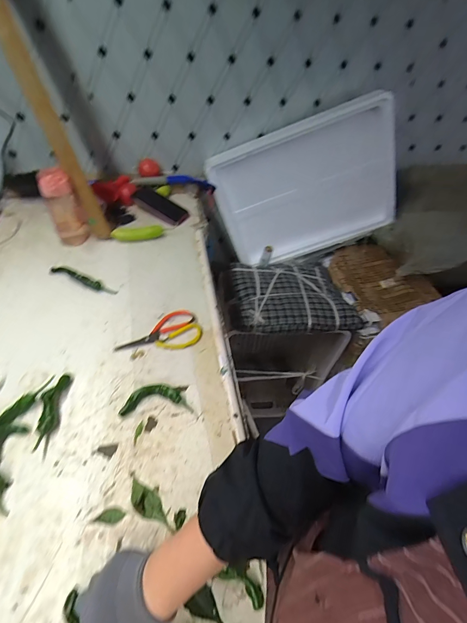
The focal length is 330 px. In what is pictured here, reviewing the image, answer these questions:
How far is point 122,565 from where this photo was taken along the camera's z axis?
1.161ft

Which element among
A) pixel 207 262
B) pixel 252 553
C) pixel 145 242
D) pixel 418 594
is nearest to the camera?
pixel 418 594

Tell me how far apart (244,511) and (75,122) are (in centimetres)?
119.4

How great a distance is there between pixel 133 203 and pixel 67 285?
0.397 metres

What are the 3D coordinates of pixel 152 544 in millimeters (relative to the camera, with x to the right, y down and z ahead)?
(-110, 316, 441)

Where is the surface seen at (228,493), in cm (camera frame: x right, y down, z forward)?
(-0.5, 19.1, 34.1)

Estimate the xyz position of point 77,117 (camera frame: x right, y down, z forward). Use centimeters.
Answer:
(-49.5, -61.4, 103.3)

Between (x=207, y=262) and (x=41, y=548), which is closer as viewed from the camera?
(x=41, y=548)

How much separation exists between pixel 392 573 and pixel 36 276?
863 mm

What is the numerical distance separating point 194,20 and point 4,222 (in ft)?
2.609

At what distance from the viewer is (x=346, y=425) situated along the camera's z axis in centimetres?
26.1

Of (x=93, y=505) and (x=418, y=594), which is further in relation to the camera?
(x=93, y=505)

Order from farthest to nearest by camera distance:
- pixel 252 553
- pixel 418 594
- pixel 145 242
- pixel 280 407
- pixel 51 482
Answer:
1. pixel 280 407
2. pixel 145 242
3. pixel 51 482
4. pixel 252 553
5. pixel 418 594

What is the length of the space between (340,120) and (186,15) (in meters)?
0.589

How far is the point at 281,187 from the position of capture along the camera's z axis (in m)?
1.263

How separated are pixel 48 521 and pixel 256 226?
1.133 meters

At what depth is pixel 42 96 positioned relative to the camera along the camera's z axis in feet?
2.361

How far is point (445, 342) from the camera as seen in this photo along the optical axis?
19.6 cm

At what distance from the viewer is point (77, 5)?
0.862 m

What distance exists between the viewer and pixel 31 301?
74.2 cm

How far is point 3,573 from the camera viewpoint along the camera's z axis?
413 millimetres

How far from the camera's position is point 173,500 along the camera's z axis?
0.477 m

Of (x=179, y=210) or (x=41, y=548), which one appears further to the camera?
(x=179, y=210)
